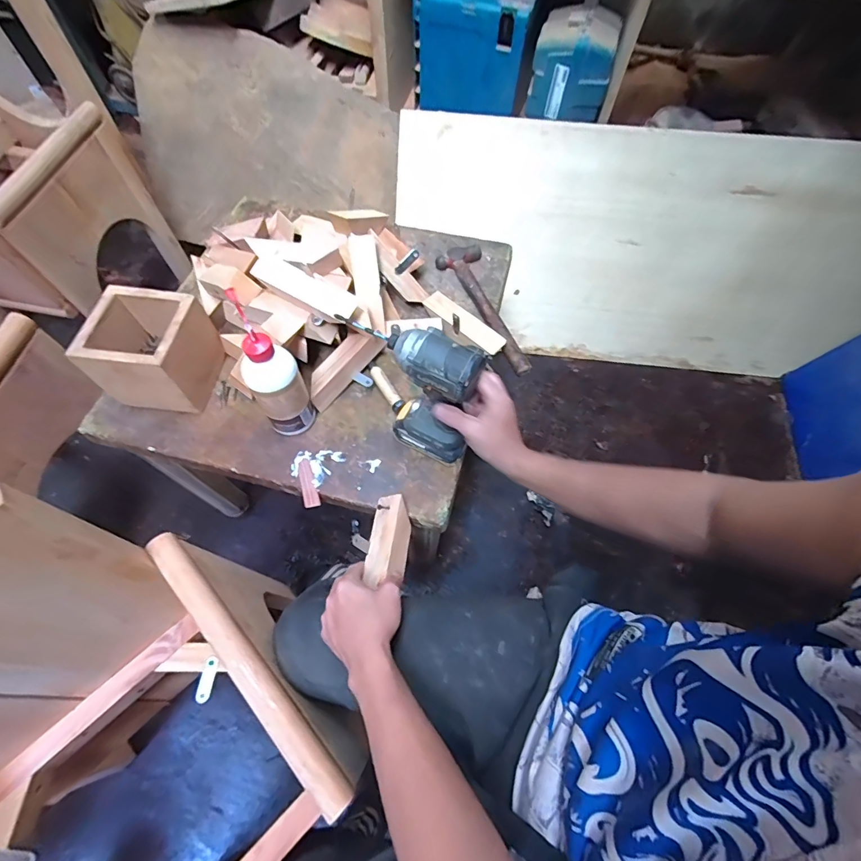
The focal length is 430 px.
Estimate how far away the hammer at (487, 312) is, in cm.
79.1
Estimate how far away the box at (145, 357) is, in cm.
66.2
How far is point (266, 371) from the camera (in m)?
0.552
